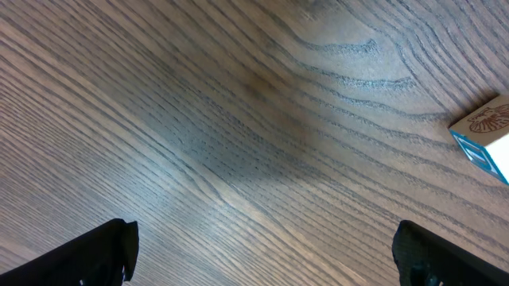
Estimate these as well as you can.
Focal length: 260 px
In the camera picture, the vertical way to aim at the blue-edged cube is up.
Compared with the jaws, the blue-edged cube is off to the right.
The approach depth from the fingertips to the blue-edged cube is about 1.9 inches.
